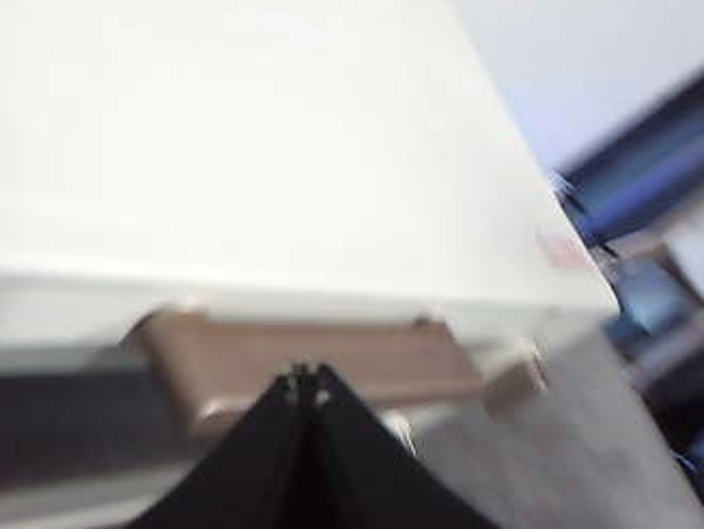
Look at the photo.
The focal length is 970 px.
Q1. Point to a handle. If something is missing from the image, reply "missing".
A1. (360, 360)

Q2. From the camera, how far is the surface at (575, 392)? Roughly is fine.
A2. around 0.91 m

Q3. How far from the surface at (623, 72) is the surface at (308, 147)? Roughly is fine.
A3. around 1.33 m

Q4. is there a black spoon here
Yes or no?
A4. no

